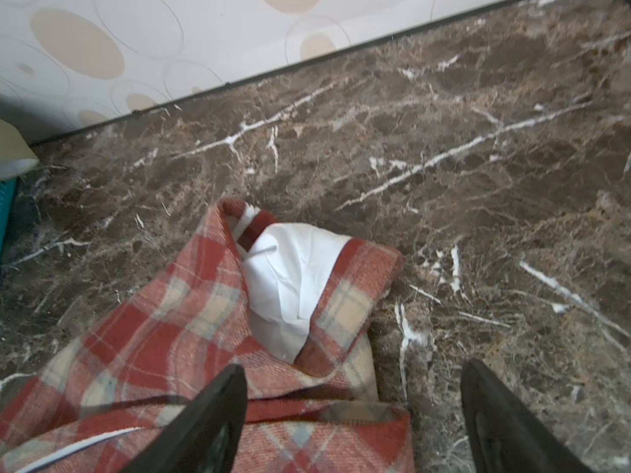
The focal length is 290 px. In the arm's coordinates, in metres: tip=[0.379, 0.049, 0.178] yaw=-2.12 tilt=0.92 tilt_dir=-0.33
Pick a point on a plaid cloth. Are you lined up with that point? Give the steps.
Plaid cloth: pixel (115, 384)
Going straight down, the gripper lands at: (408, 361)
Gap right in the picture ≈ -0.241 m
Gap up in the picture ≈ -0.014 m
Picture right, in the arm's axes = (cos(yaw), sin(yaw)) = (cos(-2.12), sin(-2.12)) = (-0.522, -0.853)
Picture up, in the arm's axes = (-sin(yaw), cos(yaw)) = (0.853, -0.522)
Move = gap right × picture right + gap up × picture up = -0.241 × (-0.522, -0.853) + (-0.014) × (0.853, -0.522) = (0.114, 0.213) m
New position = tip + move = (0.379, 0.049) + (0.114, 0.213) = (0.493, 0.262) m
Length of the move = √(0.114² + 0.213²) = 0.242 m
Lined up (within 0.02 m)? 0.242 ≥ 0.02, so no
